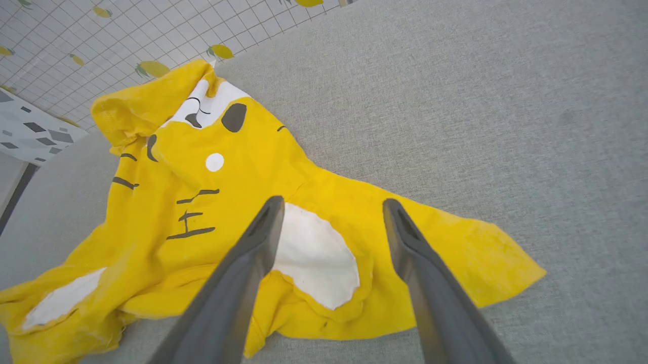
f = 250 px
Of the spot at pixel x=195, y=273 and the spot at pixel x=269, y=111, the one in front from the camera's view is the spot at pixel x=195, y=273.
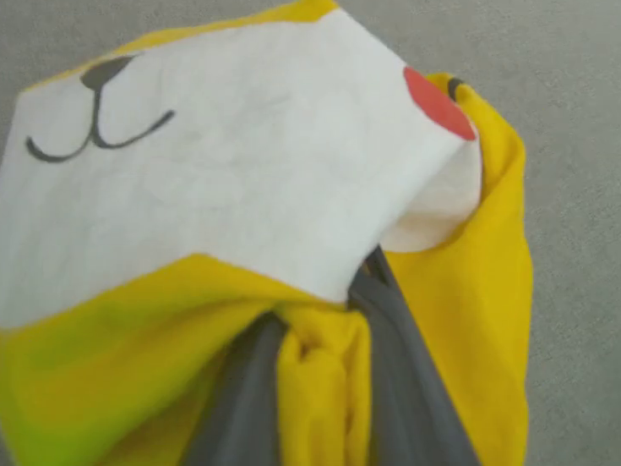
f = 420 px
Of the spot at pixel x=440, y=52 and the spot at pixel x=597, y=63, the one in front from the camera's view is the spot at pixel x=440, y=52.
